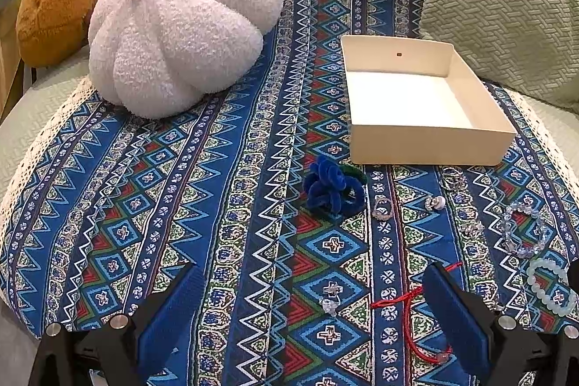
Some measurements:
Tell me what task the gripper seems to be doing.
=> It seems to be picking up small accessories, perhaps to put them away in the open box.
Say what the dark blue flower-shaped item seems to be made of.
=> It seems to be made of a soft, fuzzy material such as velvet or pipe cleaners.
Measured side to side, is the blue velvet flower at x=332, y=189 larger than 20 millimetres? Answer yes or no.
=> yes
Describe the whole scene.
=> A blue cloth with zigzag and diamond patterns is spread out, with an open cream box, a fuzzy blue flower, a red cord and several small beaded accessories on it. A plump white cushion and other soft furnishings sit at the back. The dark jaws of a gripper reach in from the bottom corners.
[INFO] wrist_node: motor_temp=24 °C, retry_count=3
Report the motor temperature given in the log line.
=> The motor temperature is 24 °C.
